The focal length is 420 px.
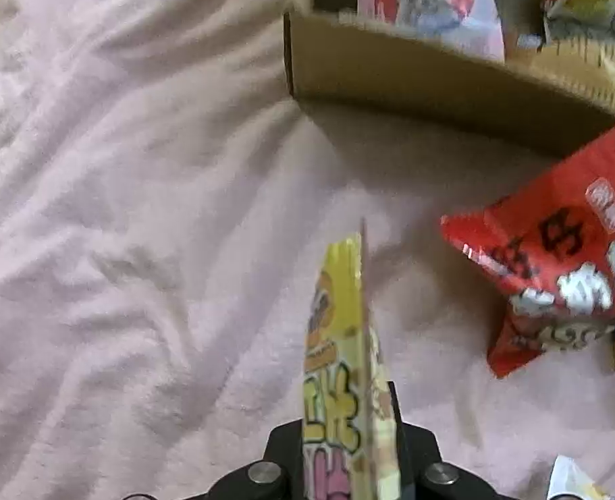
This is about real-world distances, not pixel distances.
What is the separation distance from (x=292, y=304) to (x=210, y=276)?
35mm

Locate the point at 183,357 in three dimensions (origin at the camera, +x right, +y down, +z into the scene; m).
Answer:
(-0.050, 0.042, 0.157)

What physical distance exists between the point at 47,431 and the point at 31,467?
0.75 inches

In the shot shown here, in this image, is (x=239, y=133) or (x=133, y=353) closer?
(x=133, y=353)

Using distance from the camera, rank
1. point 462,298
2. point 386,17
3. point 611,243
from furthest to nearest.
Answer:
point 462,298 > point 386,17 > point 611,243

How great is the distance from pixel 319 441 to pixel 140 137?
0.166 metres

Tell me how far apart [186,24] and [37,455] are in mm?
226

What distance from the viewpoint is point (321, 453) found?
6.4cm

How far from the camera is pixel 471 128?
0.194 m

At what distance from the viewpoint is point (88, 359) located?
6.09 inches

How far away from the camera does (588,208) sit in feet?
0.396

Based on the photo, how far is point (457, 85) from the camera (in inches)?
5.57

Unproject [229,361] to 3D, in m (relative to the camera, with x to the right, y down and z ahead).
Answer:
(-0.031, 0.043, 0.157)

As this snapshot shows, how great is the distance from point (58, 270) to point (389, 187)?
152 millimetres

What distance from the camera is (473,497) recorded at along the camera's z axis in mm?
60

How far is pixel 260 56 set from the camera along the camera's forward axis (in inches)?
8.00

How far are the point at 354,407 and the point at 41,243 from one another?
0.536 ft

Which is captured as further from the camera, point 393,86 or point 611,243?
point 393,86

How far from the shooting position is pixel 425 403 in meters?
0.157

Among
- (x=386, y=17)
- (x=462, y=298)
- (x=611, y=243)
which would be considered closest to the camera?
(x=611, y=243)

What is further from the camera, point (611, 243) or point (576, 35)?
point (576, 35)

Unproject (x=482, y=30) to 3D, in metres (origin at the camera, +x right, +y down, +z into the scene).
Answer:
(0.068, -0.091, 0.141)

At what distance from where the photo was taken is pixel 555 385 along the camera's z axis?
0.162 meters
